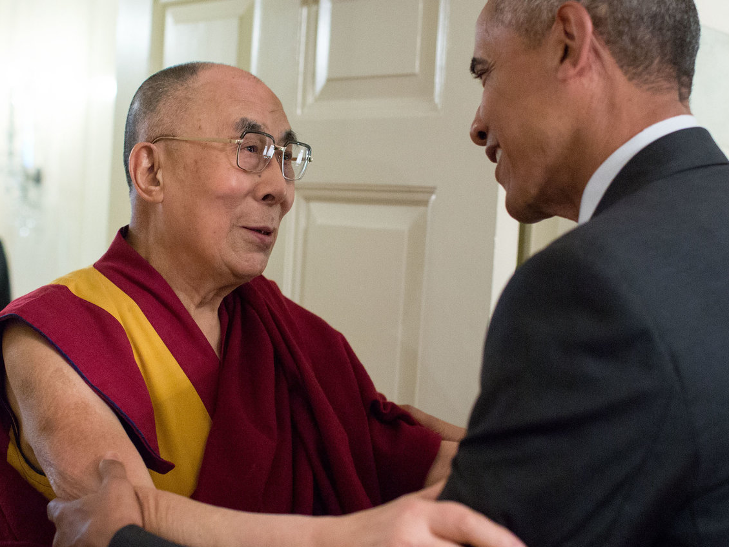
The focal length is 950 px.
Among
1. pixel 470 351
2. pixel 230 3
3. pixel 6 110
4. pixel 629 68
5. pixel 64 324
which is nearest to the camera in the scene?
pixel 629 68

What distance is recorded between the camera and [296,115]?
2441mm

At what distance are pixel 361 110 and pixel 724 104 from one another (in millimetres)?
840

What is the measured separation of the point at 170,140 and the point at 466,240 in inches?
29.9

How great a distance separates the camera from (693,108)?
2029mm

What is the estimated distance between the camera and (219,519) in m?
1.11

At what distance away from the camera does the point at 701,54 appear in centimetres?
205

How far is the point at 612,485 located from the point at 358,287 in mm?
1511

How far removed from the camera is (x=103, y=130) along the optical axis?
4.13m

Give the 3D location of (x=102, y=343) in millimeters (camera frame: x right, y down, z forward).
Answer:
(-375, 101, 1381)

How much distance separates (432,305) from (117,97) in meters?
1.22

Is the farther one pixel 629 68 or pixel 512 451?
pixel 629 68

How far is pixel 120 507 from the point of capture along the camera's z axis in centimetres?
110

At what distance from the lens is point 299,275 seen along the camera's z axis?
2447mm

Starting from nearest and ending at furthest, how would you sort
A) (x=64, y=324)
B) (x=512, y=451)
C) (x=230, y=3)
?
1. (x=512, y=451)
2. (x=64, y=324)
3. (x=230, y=3)

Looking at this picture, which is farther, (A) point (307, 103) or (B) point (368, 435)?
(A) point (307, 103)

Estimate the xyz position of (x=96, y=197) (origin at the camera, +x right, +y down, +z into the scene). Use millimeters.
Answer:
(-1156, -329, 4174)

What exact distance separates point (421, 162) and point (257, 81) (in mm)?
638

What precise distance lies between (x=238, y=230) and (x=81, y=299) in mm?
284

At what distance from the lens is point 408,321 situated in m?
2.22

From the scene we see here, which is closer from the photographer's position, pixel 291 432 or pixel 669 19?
pixel 669 19

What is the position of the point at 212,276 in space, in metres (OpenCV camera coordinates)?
(-0.25, 0.01, 1.59)

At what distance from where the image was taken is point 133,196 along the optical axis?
1.65m
